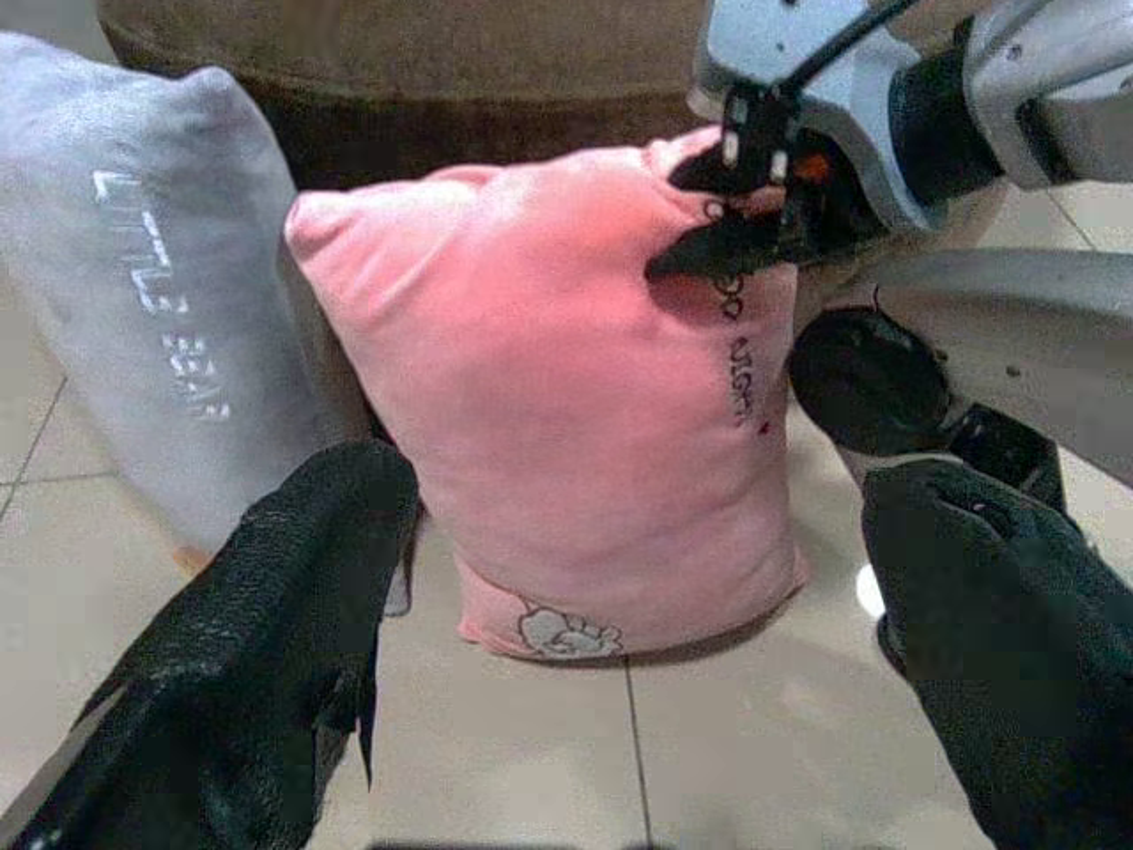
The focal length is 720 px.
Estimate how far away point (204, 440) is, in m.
0.45
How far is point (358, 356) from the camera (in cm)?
42.1
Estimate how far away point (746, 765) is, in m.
0.55
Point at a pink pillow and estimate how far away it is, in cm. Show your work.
Pixel: (585, 415)
Opposite edges: (391, 433), (783, 374)
Apparent size = √((783 - 391)² + (433 - 374)²) = 396 px
True size ≈ 24.3 cm
Depth = focal length × true size / apparent size = 720 × 24.3 / 396 = 44.2 cm
